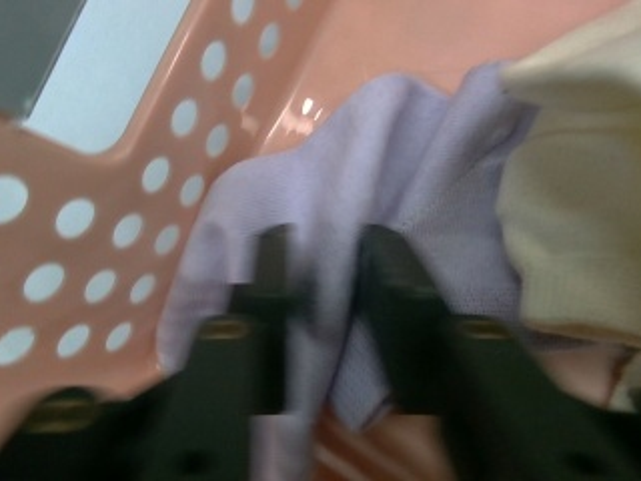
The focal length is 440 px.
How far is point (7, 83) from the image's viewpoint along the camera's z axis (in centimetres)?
6.6

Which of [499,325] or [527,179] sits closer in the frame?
[499,325]

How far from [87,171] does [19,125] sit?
1.7 cm

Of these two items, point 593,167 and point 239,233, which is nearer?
point 593,167

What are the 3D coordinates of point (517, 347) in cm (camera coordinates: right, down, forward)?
(3.0, 1.6, 6.8)

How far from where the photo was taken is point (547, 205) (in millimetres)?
95

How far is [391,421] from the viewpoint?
10.7 cm

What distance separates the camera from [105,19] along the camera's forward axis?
0.177 meters

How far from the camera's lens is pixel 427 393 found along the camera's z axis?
0.263 ft

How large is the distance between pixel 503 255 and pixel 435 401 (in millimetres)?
41

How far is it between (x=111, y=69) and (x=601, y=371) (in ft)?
0.634

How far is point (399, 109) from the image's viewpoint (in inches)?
4.07

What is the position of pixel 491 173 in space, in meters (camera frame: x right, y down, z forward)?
(0.039, -0.015, 0.103)

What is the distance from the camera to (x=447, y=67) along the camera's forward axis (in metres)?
0.125

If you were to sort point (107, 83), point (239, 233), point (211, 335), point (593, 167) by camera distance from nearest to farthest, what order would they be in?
point (211, 335)
point (593, 167)
point (239, 233)
point (107, 83)

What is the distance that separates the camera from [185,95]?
0.328 feet

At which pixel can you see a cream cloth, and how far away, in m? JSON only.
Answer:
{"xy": [609, 201], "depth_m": 0.089}

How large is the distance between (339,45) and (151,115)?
7.0 centimetres
